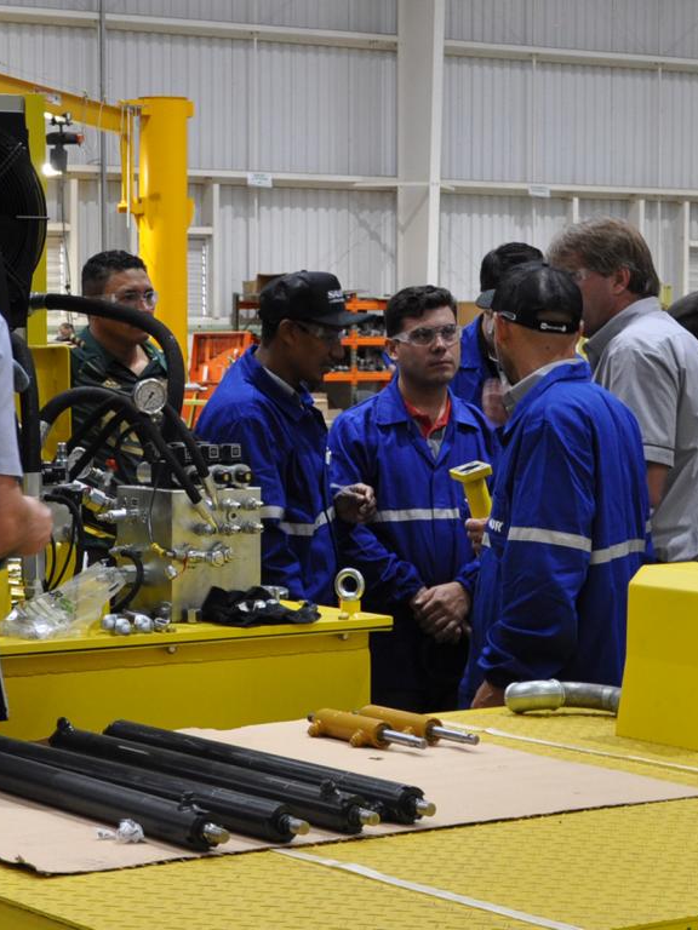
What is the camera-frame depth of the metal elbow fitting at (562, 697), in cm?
282.8
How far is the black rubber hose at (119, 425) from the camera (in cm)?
352.0
